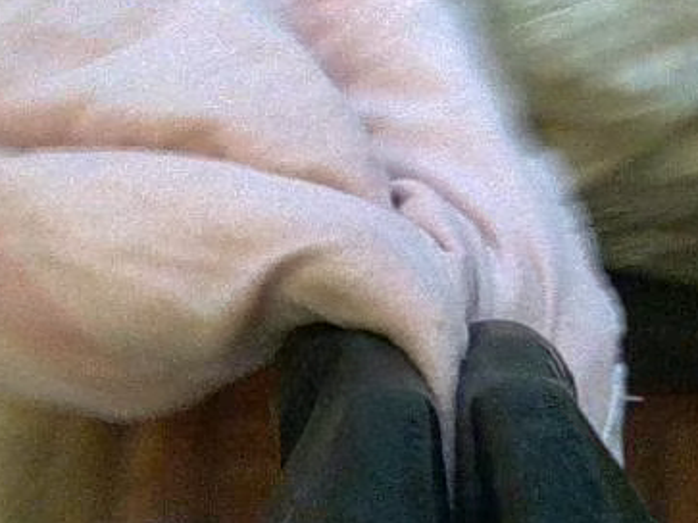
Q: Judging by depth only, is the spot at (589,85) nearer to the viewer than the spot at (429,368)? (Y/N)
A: N.
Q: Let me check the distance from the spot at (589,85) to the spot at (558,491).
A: 28.7 cm.
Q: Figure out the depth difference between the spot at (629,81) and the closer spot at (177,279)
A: 23.1 cm.
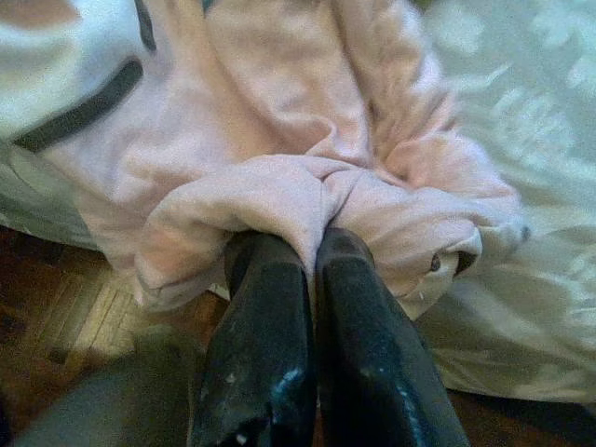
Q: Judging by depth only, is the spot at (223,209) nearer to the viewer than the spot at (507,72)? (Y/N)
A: Y.
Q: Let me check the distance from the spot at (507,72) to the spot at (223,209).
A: 24.1 cm.
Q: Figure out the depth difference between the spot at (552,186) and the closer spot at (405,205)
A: 12.2 cm.
